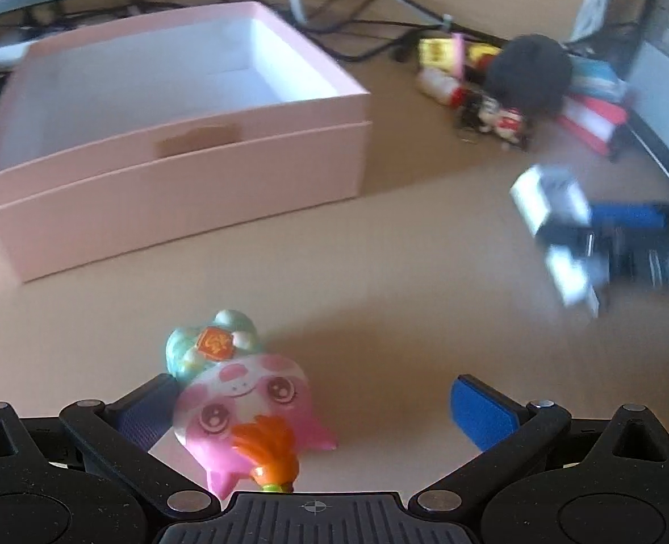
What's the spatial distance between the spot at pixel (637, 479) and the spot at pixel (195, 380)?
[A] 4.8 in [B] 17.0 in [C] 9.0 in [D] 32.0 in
A
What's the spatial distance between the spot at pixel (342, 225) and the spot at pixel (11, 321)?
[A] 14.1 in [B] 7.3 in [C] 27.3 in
B
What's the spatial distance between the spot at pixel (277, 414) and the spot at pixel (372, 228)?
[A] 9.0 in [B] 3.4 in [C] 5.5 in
C
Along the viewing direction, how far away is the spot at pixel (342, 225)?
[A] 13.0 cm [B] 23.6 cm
B
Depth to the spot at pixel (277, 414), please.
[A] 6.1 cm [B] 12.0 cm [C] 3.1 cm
B
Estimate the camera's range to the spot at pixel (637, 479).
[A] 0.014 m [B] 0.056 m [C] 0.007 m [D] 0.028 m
B
